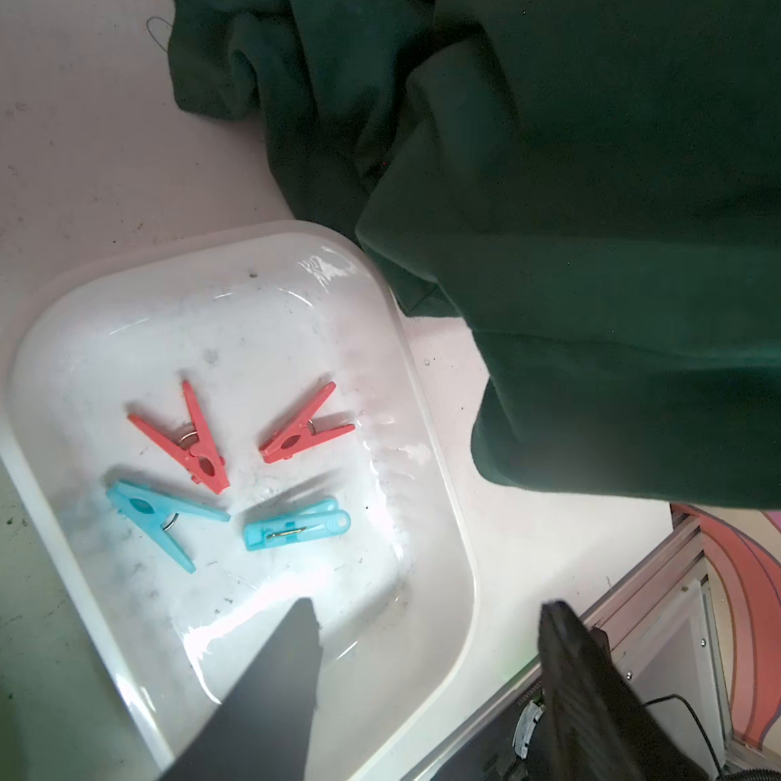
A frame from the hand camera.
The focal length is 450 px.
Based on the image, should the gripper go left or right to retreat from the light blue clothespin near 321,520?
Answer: Right.
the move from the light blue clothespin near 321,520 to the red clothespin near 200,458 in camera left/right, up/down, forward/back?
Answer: Left 60 millimeters, up 36 millimeters, back 16 millimeters.
